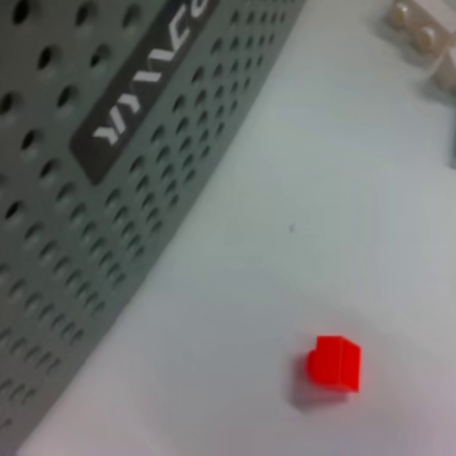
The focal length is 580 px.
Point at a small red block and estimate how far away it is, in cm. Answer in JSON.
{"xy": [334, 363], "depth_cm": 18.9}
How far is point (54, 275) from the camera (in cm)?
13.2
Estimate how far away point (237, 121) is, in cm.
21.1
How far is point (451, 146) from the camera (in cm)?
23.3
